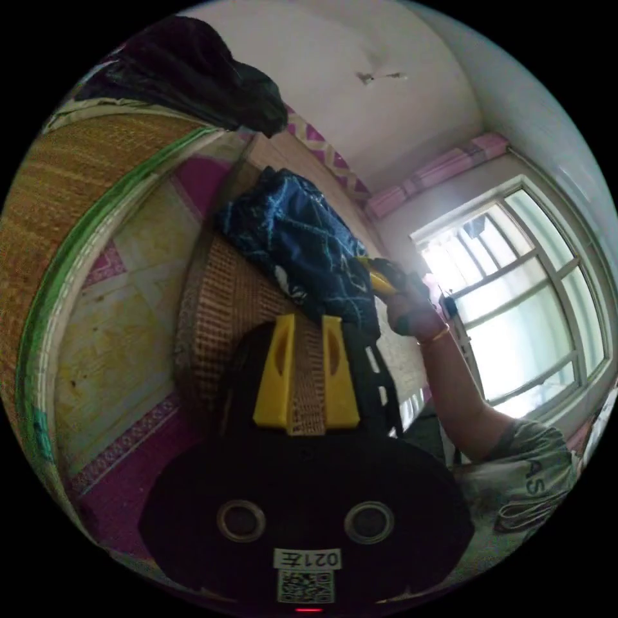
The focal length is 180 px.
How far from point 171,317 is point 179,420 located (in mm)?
84

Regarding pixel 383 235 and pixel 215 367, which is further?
pixel 383 235

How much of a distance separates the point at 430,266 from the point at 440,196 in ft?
2.852

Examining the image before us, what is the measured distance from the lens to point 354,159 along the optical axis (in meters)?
1.552

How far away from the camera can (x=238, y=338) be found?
0.155 m

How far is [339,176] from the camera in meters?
1.742

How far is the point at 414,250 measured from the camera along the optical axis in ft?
5.461

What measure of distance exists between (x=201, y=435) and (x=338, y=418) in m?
0.116

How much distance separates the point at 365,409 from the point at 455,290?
200.2 centimetres

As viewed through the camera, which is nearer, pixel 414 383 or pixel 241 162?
pixel 241 162

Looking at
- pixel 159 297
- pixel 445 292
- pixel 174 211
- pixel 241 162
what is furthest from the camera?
pixel 445 292

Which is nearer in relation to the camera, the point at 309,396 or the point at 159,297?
the point at 159,297

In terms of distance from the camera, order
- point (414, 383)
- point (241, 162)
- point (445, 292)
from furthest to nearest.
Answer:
1. point (445, 292)
2. point (414, 383)
3. point (241, 162)

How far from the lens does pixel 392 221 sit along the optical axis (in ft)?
6.091

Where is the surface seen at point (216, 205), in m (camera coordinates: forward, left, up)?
(0.205, 0.132, 0.153)

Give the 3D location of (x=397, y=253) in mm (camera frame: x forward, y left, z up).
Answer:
(1780, -934, 669)

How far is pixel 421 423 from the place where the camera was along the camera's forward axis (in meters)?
1.124

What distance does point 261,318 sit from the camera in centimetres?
18.6

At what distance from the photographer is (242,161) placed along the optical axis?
28.4cm

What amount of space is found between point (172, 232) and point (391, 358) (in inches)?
20.90

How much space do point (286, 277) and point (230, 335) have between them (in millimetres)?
100

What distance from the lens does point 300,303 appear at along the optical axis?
0.765 ft

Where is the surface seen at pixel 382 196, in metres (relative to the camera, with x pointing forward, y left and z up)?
(1.786, -0.833, 1.398)
